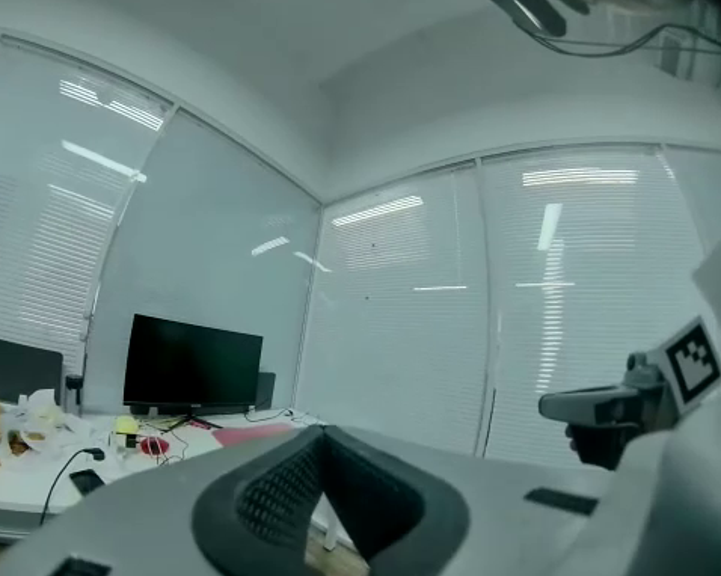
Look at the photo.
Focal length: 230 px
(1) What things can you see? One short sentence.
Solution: A cluttered white desk with a monitor, cables, glass walls with blinds, and parts of a gripper.
(2) does pixel [255, 118] sit closer to the lens than pixel [166, 134] does
Solution: nope
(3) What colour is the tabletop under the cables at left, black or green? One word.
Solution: White
(4) What is the distance between the camera and the black flat-screen monitor at [190, 365]? Reply in plain English.
Solution: Maybe 75.5 cm.
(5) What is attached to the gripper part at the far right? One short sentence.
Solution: It is a black and white square marker.
